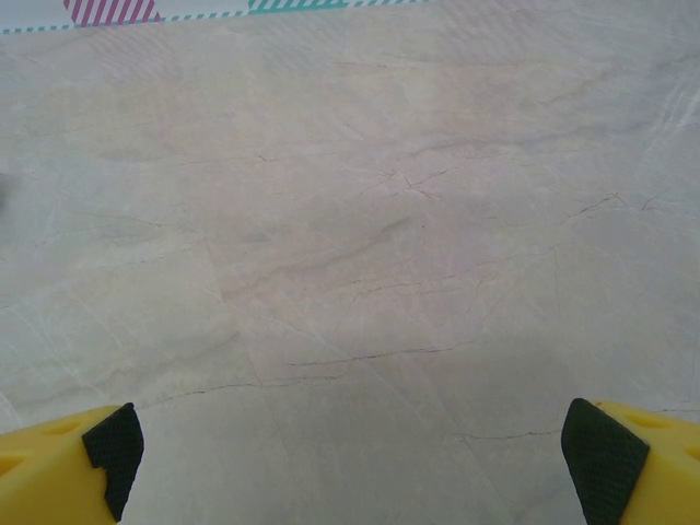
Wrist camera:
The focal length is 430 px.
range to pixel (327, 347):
17.3 centimeters
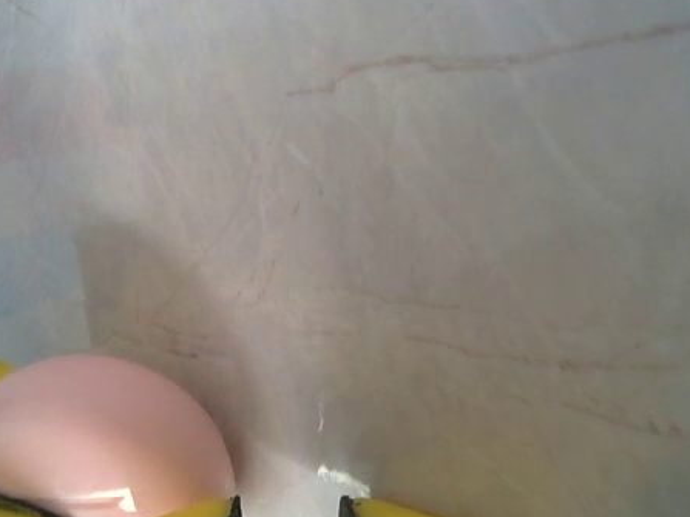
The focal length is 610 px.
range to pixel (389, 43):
6.7 centimeters
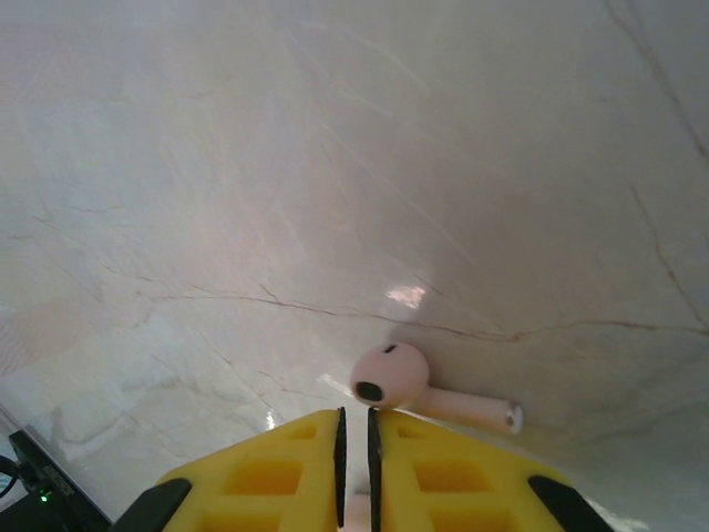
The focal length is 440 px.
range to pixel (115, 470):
26.9 centimeters
